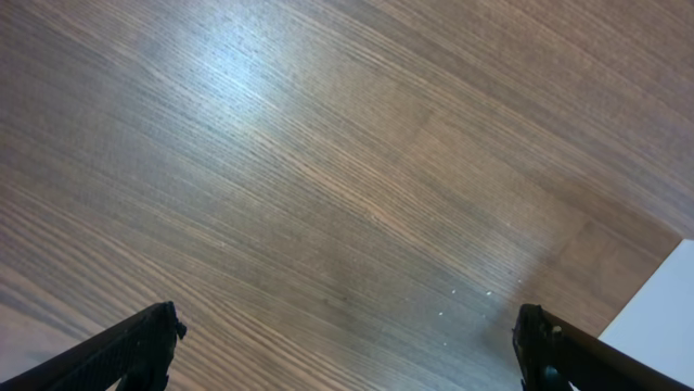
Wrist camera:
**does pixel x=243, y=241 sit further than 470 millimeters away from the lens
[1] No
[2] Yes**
1

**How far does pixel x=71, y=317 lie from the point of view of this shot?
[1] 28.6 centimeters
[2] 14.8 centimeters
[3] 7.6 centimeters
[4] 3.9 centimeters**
1

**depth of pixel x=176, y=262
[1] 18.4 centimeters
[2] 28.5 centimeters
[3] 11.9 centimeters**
2

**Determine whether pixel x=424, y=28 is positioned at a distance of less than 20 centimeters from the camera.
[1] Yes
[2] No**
2

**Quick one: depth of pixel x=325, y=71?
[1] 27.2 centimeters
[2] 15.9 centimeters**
1

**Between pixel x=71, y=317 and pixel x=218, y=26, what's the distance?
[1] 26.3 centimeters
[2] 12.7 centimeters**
1

